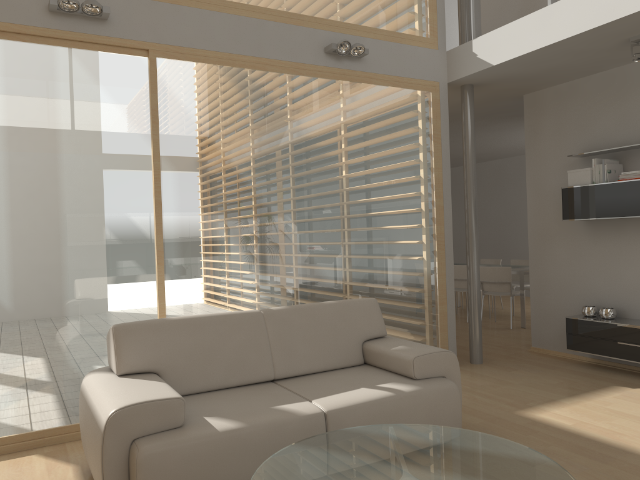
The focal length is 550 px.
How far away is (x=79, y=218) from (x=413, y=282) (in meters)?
2.85

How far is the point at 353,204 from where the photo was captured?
4.73 meters

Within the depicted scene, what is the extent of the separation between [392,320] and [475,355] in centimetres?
104

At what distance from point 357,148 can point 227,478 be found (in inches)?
119

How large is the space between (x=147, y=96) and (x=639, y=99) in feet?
13.4

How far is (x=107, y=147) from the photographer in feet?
12.4

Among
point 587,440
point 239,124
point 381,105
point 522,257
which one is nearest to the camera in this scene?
point 587,440

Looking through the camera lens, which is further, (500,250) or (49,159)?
(500,250)

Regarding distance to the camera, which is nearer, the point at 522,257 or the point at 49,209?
the point at 49,209

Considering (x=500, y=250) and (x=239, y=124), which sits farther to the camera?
(x=500, y=250)

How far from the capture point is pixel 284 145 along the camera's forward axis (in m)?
4.42

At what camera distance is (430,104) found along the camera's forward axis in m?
5.16

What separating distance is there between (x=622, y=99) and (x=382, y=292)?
2730 mm

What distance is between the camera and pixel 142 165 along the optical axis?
3.90 metres

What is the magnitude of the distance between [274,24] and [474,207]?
250 centimetres

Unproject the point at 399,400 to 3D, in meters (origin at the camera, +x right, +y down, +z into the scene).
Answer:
(0.43, 0.87, 3.00)

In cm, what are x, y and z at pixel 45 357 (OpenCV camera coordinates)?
(-178, 76, 359)

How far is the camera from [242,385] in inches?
128

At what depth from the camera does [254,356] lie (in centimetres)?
329

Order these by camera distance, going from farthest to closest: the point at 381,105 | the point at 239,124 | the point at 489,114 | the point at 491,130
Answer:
the point at 491,130 > the point at 489,114 > the point at 381,105 > the point at 239,124

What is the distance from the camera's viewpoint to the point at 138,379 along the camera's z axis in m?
2.89

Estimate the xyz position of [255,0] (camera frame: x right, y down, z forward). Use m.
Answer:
(-0.50, -1.86, 4.32)

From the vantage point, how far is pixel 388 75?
4.93 meters
